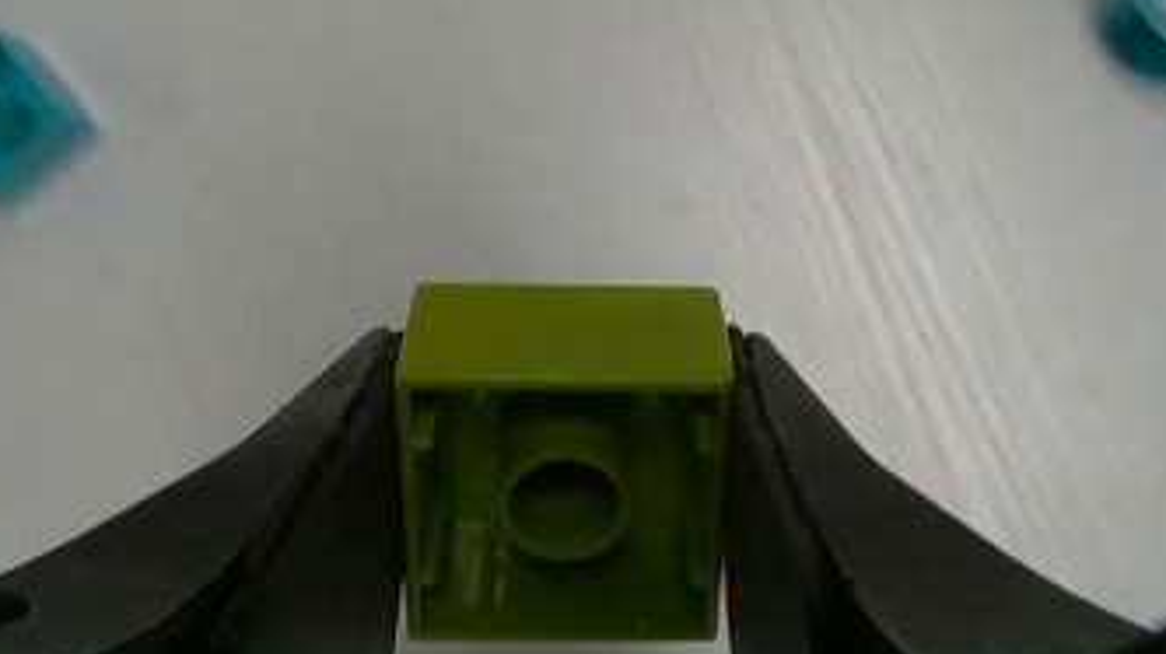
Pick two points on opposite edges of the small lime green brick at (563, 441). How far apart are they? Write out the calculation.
Actual size ~ 3.7 cm
Edges: (563, 288), (563, 638)
Apparent size = 638 - 288 = 350 px
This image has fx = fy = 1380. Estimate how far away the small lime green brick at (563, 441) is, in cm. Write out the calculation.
Depth = focal length * actual size / apparent size = 1380 * 3.7 / 350 = 14.6 cm
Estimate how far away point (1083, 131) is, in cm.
35.0
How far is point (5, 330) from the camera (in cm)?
36.3
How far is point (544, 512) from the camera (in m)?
0.139
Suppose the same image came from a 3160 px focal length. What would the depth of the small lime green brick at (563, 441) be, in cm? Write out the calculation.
Depth = focal length * actual size / apparent size = 3160 * 3.7 / 350 = 33.4 cm
